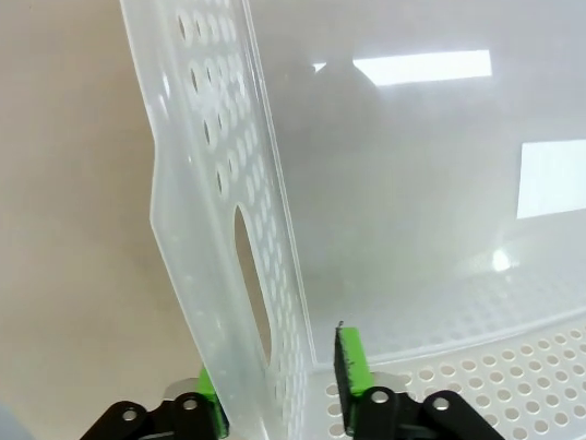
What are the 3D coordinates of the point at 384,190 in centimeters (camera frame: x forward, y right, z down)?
(15.4, 3.6, -1.2)

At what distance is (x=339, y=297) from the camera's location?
17.6cm

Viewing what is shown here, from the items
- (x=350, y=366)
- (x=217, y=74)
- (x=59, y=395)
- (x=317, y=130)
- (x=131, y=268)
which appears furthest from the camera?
(x=59, y=395)

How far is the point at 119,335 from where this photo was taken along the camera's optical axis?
187 millimetres

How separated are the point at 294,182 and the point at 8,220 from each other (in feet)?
0.455

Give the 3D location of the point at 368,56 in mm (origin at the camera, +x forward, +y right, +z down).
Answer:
(131, 27, -58)

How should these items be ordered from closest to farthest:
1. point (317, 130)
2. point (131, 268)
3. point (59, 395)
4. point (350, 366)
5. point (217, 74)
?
point (217, 74) < point (350, 366) < point (317, 130) < point (131, 268) < point (59, 395)

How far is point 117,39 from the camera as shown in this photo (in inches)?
4.96

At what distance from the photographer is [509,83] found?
134mm

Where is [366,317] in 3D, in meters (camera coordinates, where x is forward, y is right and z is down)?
(0.182, 0.035, 0.046)

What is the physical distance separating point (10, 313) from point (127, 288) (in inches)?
3.44

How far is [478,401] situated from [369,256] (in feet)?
0.302

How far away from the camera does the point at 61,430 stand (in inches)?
9.19

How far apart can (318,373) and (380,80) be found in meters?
0.140

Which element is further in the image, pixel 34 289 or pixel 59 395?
pixel 59 395

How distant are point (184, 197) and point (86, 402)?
0.703ft

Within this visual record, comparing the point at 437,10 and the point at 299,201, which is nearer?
the point at 437,10

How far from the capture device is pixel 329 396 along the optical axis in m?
0.177

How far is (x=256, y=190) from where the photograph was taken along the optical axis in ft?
0.417

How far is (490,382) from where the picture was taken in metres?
0.170

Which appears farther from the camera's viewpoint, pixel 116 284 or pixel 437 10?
pixel 116 284

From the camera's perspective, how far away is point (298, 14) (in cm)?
12.5

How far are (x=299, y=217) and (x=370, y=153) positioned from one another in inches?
1.50
